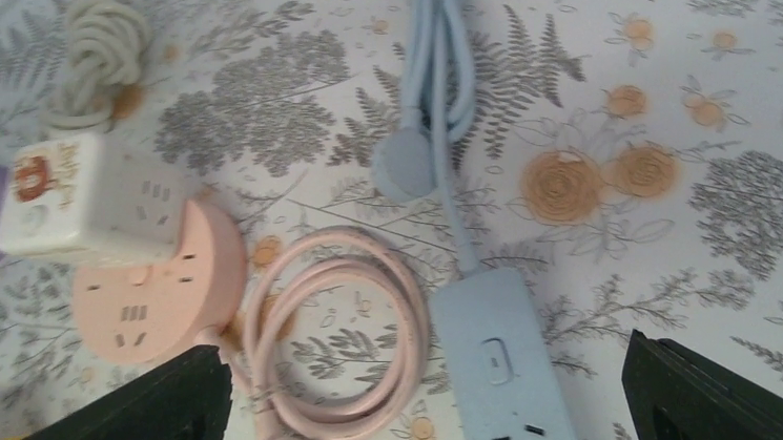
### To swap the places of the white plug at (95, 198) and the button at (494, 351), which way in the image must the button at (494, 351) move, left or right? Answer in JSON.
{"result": "left"}

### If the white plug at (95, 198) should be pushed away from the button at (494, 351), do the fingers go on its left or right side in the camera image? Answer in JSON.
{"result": "right"}

